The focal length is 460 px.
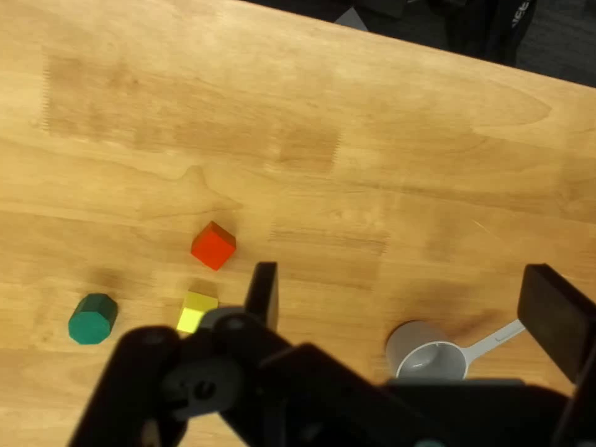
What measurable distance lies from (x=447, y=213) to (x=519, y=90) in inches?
5.82

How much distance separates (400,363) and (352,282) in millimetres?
105

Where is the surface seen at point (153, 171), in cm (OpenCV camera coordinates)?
(-13.9, -5.0, 44.3)

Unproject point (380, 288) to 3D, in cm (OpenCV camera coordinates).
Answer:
(9.6, 7.6, 52.8)

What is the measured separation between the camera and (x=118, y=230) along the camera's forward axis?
457 mm

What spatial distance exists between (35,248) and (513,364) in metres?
0.582

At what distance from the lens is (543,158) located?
503mm

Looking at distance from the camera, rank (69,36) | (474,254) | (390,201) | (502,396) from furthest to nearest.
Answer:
(474,254) → (390,201) → (69,36) → (502,396)

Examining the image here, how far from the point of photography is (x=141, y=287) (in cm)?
48.2

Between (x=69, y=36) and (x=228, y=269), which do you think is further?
(x=228, y=269)

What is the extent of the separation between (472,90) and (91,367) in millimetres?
501

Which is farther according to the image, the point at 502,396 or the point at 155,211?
the point at 155,211

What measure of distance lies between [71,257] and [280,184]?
0.720ft

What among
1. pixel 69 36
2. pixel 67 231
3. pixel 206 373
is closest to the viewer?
pixel 206 373

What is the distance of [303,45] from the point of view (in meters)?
0.425

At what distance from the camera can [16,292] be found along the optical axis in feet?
1.521

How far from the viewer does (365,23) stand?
44.54 inches

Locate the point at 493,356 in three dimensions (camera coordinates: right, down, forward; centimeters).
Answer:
(25.6, 17.4, 58.6)

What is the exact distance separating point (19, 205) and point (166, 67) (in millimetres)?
190

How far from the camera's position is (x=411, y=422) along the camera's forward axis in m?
0.073

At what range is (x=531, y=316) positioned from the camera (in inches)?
5.91

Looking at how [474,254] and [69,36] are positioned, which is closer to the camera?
[69,36]

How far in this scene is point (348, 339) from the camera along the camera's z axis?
21.48 inches
